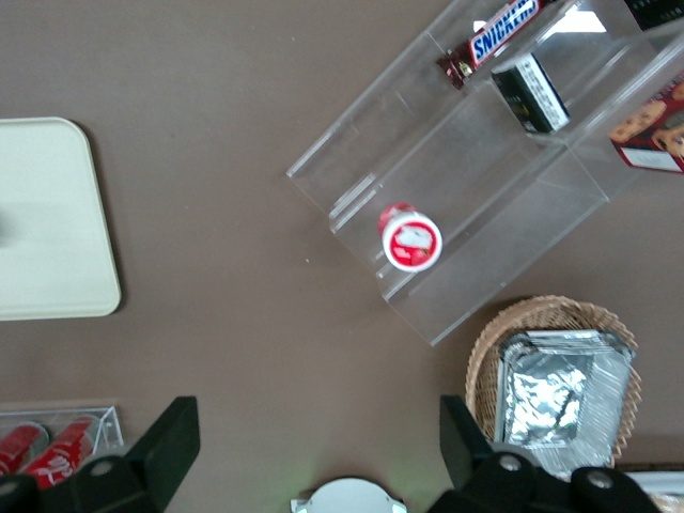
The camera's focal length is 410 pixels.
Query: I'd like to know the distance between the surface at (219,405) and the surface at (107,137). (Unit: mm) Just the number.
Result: 414
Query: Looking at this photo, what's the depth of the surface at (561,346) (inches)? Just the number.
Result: 20.8
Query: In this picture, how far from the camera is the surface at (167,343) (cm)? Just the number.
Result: 60.3
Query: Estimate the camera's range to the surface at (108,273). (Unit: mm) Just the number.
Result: 567
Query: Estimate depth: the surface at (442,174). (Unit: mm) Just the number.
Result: 538
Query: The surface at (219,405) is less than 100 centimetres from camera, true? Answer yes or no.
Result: yes
